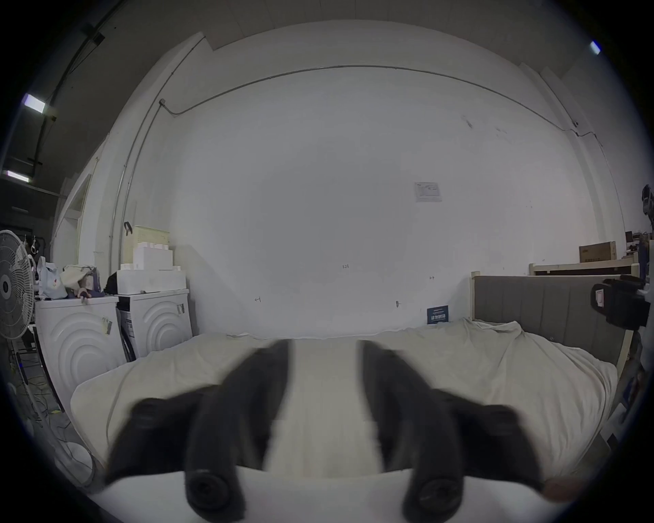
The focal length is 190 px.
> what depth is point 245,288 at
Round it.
133cm or so.
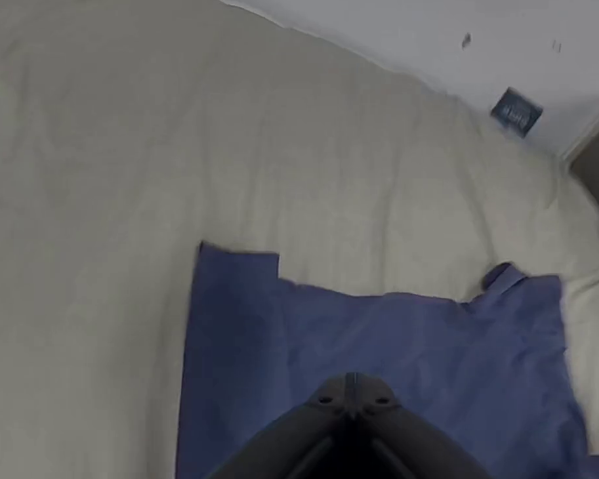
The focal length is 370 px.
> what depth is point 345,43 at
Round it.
97cm or so.
